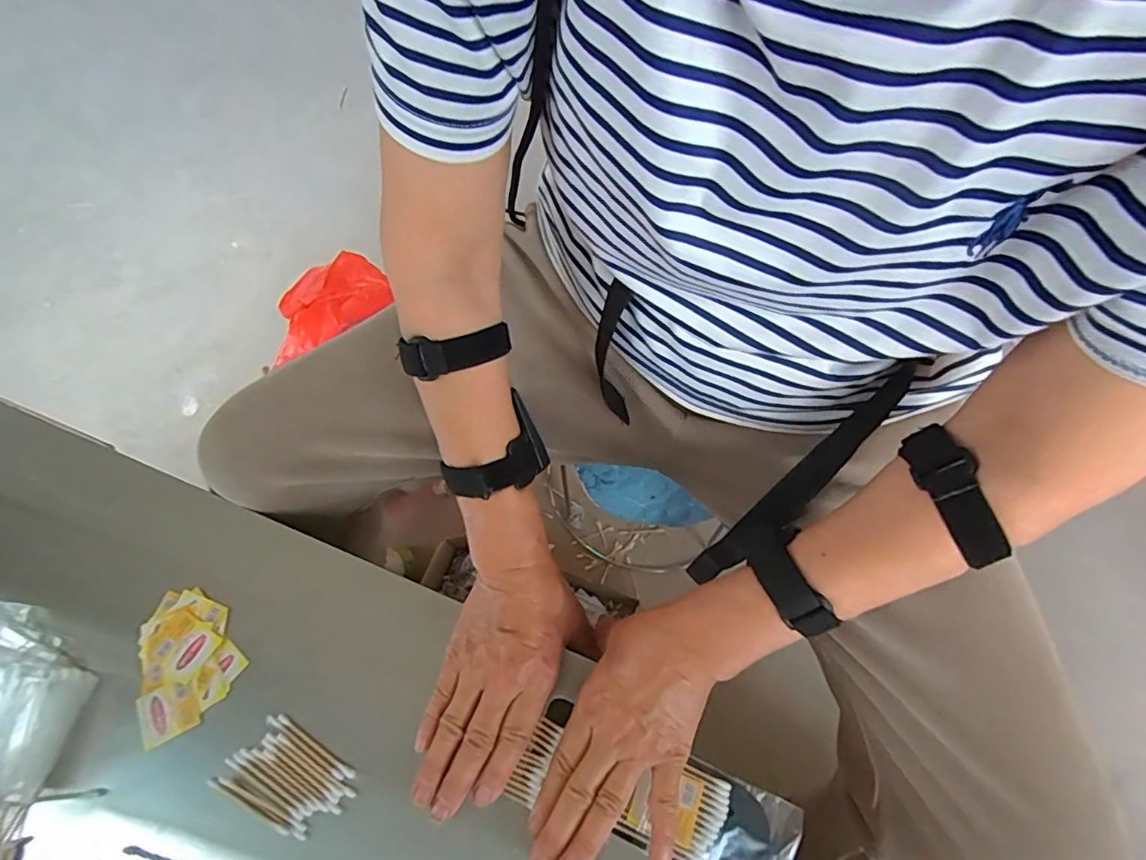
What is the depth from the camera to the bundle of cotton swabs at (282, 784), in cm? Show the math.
Edge pixels: (253, 745), (338, 814)
Actual size across the view ≈ 7.7 cm
Apparent size = √((338 − 253)² + (814 − 745)²) = 109 px
Focal length ≈ 560 px
Distance = focal length × actual size / apparent size = 560 × 7.7 / 109 = 39.6 cm
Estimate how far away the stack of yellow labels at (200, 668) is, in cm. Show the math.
Edge pixels: (170, 591), (170, 740)
Actual size across the view ≈ 11.5 cm
Apparent size = 740 − 591 = 149 px
Distance = focal length × actual size / apparent size = 560 × 11.5 / 149 = 43.2 cm
